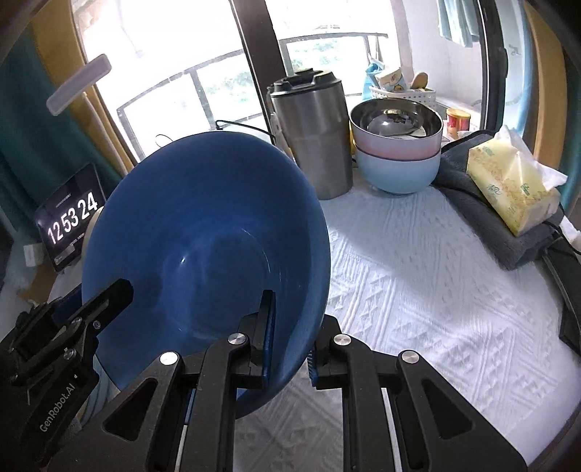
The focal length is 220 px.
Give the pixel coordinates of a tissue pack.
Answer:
(512,185)

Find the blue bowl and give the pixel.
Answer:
(207, 232)

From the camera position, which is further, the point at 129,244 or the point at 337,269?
the point at 337,269

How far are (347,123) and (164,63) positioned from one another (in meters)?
1.90

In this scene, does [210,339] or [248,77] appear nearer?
[210,339]

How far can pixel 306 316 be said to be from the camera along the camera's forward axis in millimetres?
75

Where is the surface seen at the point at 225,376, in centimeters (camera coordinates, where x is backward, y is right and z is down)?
(-5.8, -1.9, 4.3)

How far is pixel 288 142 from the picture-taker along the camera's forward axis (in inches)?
10.46

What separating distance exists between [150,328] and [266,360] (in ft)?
0.36

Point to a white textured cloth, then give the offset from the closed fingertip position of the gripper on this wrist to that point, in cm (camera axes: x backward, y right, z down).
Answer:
(418, 291), offset (-4.5, 11.7, 1.2)

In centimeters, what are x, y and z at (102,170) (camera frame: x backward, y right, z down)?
(-34.6, -40.2, -14.7)

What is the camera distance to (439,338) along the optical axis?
0.14 meters

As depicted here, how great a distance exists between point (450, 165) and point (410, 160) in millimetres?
95

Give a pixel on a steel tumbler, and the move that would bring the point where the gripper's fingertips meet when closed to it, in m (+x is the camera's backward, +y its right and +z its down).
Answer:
(312, 138), offset (-0.109, 0.028, -0.150)

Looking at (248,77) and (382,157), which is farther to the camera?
(248,77)

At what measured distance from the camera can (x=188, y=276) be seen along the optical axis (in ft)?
0.51

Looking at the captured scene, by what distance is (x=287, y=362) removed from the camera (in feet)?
0.23

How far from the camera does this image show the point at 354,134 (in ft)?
0.77

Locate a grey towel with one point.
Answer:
[483,225]

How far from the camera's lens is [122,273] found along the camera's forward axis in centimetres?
13.1

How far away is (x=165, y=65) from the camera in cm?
119.3

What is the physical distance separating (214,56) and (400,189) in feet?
6.04
